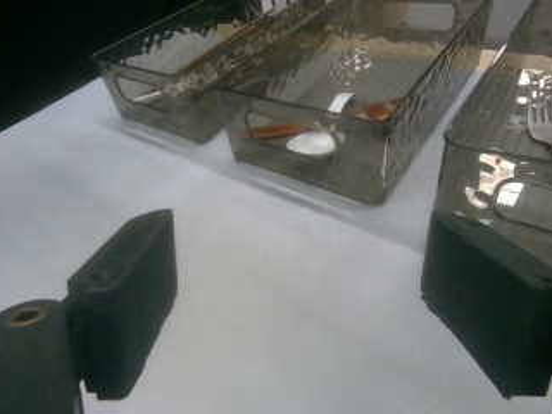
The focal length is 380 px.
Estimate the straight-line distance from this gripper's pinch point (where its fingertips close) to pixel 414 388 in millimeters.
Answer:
138

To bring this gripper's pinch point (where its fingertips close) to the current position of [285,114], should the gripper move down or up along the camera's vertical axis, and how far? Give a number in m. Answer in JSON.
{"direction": "up", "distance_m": 0.074}

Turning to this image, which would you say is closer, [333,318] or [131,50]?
[333,318]

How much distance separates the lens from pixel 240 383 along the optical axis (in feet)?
0.69

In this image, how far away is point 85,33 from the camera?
26.12 inches

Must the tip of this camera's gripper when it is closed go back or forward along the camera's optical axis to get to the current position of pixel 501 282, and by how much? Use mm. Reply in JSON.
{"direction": "back", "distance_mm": 40}

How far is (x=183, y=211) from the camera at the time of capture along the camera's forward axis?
0.32 meters

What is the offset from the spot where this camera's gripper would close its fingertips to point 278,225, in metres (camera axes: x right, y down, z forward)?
(-0.003, 0.008, 0.178)

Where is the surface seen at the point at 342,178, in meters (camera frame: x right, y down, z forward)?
(0.050, -0.022, 0.286)

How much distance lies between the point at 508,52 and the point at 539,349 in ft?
1.01

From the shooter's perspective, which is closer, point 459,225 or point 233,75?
point 459,225

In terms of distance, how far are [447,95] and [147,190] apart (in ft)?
0.95

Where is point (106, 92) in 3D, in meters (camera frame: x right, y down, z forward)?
(-0.236, -0.160, 0.512)

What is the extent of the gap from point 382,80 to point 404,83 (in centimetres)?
2.5

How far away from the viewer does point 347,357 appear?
0.695 ft

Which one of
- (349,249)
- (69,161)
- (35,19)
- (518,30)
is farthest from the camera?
(35,19)

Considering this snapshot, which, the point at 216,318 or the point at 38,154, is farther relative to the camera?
the point at 38,154

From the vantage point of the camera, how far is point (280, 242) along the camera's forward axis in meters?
0.28

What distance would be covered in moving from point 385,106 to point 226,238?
0.19 m

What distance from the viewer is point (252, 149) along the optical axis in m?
0.33

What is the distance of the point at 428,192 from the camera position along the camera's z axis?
291 mm

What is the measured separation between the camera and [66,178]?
0.38 meters

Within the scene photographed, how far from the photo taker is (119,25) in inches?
28.06

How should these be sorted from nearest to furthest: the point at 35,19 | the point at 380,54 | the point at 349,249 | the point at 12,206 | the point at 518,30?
the point at 349,249
the point at 518,30
the point at 12,206
the point at 380,54
the point at 35,19

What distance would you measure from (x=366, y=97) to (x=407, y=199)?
0.16 metres

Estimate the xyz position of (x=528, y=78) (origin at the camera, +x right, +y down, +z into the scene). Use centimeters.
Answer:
(25.2, -12.8, 37.9)
